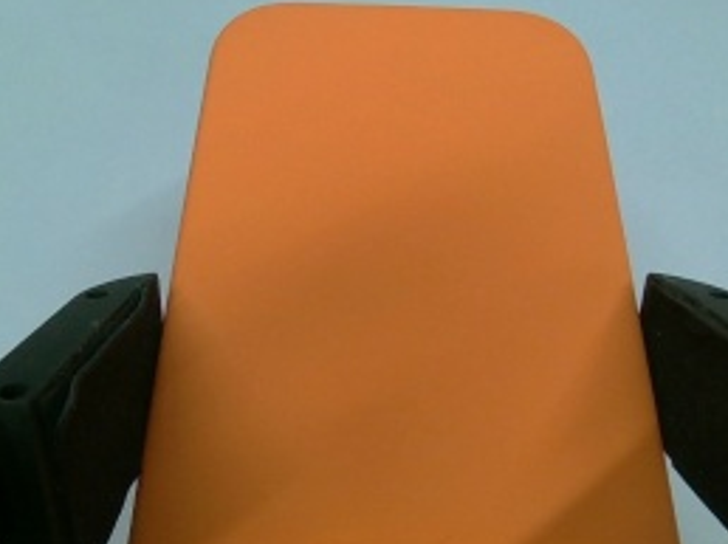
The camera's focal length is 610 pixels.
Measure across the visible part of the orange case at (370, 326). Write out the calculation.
Physical span ≈ 6.9 cm
Opposite edges: (167, 326), (639, 326)
Span in pixels = 639 - 167 = 472 px
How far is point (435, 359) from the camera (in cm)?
8.7
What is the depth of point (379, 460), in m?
0.081
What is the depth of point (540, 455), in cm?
8.2
